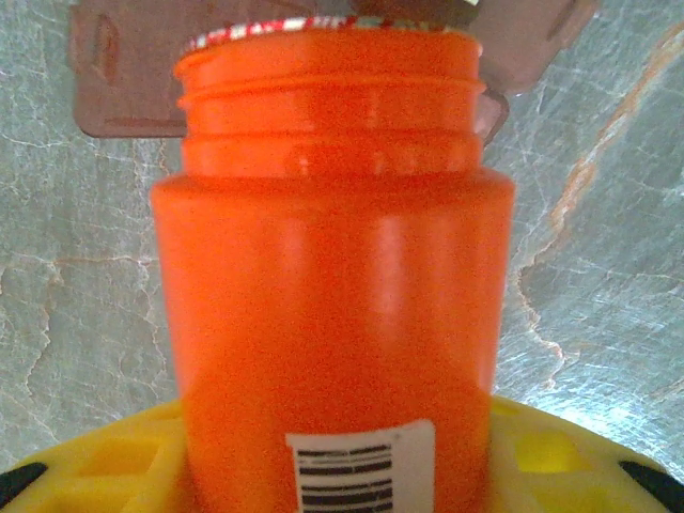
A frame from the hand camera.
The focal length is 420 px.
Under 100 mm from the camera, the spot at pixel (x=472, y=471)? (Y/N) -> Y
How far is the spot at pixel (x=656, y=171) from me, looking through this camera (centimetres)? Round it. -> It's about 11 cm away.
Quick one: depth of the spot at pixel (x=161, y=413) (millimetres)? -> That's 75 mm.
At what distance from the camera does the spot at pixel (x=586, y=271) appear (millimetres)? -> Around 126 mm.
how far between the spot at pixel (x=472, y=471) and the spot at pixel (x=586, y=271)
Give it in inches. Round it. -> Roughly 3 in.
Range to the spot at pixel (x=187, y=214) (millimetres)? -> The spot at pixel (x=187, y=214) sits about 52 mm away.
